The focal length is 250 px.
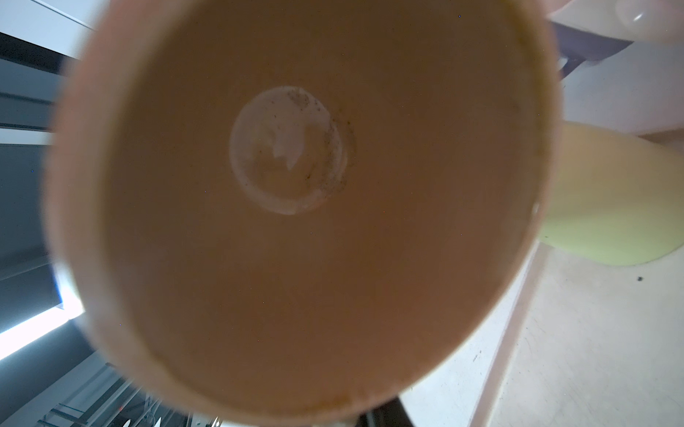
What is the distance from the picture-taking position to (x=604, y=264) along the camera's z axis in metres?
0.19

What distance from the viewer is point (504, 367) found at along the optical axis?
0.818 ft

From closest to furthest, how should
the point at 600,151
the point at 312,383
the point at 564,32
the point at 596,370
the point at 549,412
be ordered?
the point at 312,383
the point at 600,151
the point at 596,370
the point at 549,412
the point at 564,32

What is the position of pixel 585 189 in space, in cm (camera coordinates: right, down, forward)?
(14.3, -1.3, 15.2)

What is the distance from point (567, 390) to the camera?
7.54 inches

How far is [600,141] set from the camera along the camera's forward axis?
0.15 m

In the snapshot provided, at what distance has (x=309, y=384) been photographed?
0.208 ft

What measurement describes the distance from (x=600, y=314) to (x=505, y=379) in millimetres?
104

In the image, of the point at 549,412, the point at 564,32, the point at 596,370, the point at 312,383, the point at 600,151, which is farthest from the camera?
the point at 564,32

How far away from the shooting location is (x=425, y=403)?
0.36 meters

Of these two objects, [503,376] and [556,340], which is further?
[503,376]

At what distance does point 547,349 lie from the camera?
0.705ft

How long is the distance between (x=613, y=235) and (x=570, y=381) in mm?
109

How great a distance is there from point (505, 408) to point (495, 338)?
0.06 m

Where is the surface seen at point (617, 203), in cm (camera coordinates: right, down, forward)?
(16.0, -0.6, 15.1)

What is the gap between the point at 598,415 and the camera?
171 millimetres

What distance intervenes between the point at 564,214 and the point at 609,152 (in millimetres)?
39

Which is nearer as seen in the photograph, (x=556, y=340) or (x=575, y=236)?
(x=575, y=236)

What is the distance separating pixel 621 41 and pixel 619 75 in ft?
0.09

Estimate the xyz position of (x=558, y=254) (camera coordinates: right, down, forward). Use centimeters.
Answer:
(19.2, 3.4, 22.8)

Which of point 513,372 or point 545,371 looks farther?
point 513,372

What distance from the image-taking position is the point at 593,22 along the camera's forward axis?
163mm

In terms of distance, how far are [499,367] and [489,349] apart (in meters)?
0.02
